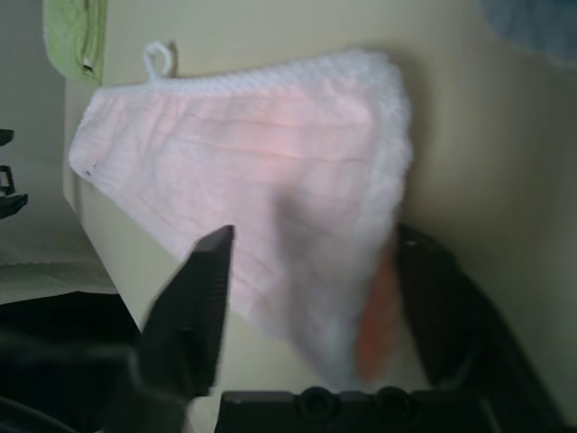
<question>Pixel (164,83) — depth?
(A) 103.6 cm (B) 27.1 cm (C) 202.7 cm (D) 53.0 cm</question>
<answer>B</answer>
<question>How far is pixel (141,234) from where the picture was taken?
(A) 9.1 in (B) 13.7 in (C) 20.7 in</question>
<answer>B</answer>
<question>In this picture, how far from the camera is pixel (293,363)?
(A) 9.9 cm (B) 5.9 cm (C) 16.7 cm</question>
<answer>C</answer>
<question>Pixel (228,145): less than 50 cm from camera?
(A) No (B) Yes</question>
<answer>B</answer>
